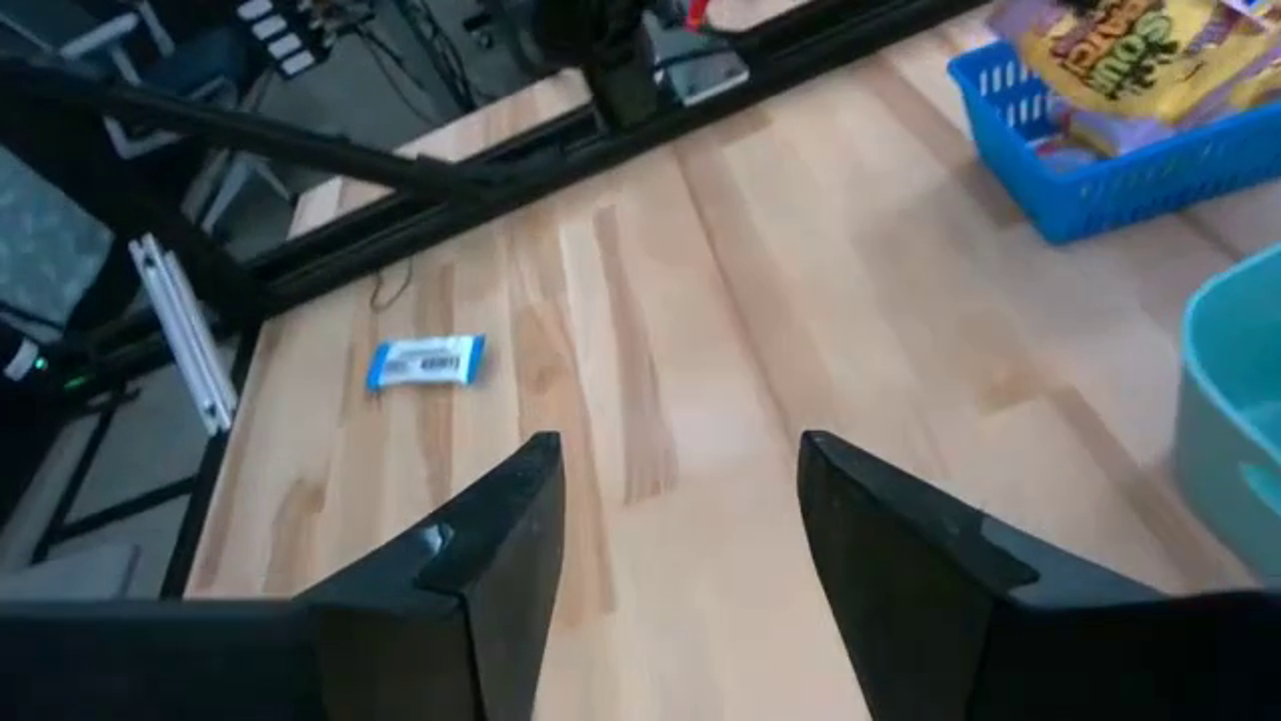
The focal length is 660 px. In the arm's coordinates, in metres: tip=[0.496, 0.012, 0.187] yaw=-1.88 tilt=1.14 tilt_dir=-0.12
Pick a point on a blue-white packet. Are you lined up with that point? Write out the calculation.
Blue-white packet: at (421, 359)
Going straight down, the gripper lands: below the image
Gap right in the image ≈ -0.225 m
Gap up in the image ≈ 0.226 m
Image right, in the arm's axes = (cos(yaw), sin(yaw)) = (cos(-1.88), sin(-1.88)) = (-0.304, -0.953)
Image up, in the arm's axes = (-sin(yaw), cos(yaw)) = (0.953, -0.304)
Move = gap right × image right + gap up × image up = -0.225 × (-0.304, -0.953) + 0.226 × (0.953, -0.304) = (0.284, 0.146) m
Target = tip + move = (0.496, 0.012) + (0.284, 0.146) = (0.780, 0.158) m
Length of the move = √(0.284² + 0.146²) = 0.319 m
Lined up (within 0.02 m)? 0.319 ≥ 0.02, so no
